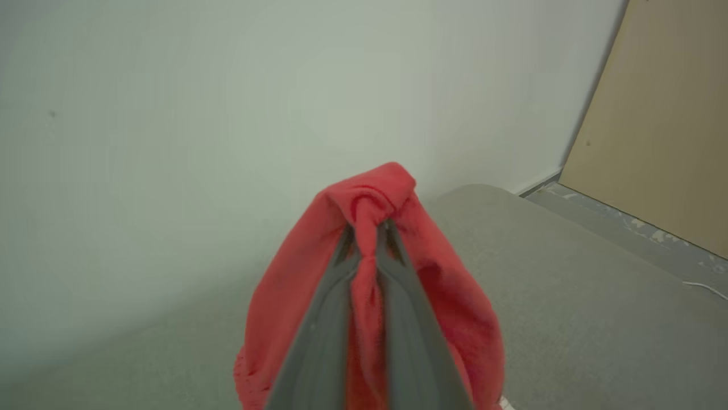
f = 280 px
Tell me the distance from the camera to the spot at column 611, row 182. approximately 106.3 cm
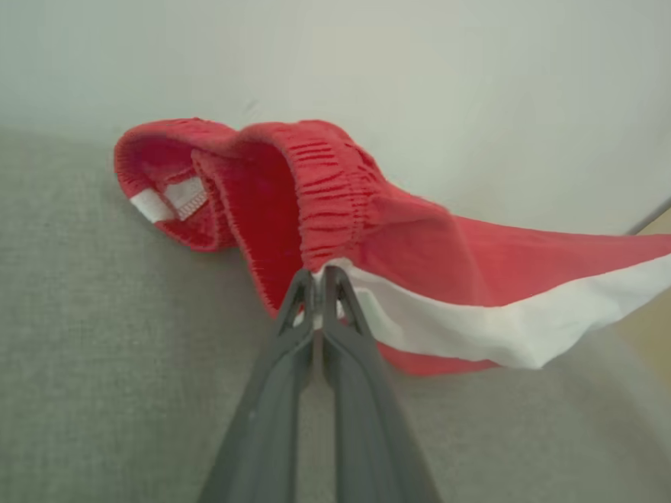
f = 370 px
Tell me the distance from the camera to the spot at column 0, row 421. approximately 10.0 cm
